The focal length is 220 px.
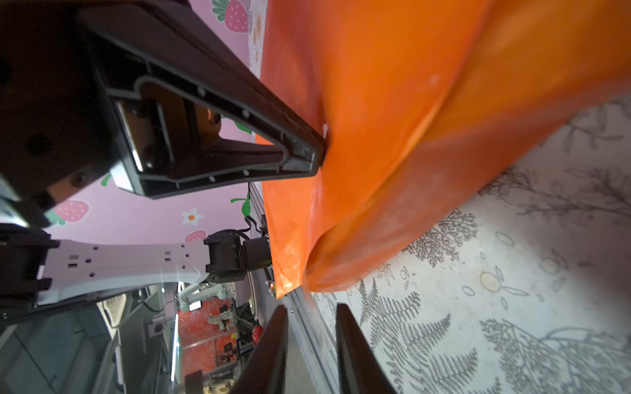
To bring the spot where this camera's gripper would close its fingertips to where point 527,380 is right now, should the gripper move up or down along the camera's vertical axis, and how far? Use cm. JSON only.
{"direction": "down", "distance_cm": 2.8}

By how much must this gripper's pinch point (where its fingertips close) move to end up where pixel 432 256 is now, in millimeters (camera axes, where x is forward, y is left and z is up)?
(42, -75, 14)

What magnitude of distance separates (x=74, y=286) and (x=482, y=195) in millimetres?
423

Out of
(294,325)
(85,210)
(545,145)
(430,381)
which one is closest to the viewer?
(545,145)

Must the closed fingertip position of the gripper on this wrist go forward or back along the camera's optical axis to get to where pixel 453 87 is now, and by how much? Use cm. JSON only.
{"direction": "back", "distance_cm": 5.4}

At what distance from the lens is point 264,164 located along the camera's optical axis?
0.308 feet

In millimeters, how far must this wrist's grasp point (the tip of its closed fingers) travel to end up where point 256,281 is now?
733

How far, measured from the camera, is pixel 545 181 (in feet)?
0.286

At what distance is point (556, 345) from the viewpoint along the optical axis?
0.295ft

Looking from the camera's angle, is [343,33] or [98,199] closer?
[343,33]

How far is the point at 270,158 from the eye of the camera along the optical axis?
9.5 cm

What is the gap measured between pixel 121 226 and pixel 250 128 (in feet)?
2.535

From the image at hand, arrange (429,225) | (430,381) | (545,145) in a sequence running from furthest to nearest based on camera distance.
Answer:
(430,381)
(429,225)
(545,145)

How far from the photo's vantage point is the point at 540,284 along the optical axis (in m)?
0.092

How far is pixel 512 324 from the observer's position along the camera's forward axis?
10.3 cm

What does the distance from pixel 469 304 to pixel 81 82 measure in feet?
0.618

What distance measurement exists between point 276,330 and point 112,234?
2.600ft

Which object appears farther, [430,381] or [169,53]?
[430,381]

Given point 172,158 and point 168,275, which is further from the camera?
point 168,275

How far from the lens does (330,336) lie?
290mm

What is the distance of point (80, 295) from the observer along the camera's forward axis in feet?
1.027

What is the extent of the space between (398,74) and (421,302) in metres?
0.147

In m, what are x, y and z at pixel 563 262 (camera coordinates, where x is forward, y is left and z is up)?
(0.085, -0.097, -0.025)

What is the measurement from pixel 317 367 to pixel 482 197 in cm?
33.9

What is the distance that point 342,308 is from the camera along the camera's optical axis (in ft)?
0.293

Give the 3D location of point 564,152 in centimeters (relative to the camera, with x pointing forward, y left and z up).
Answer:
(8.2, -9.4, 1.4)

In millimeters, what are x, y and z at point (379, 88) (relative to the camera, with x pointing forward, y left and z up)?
(55, -17, 24)
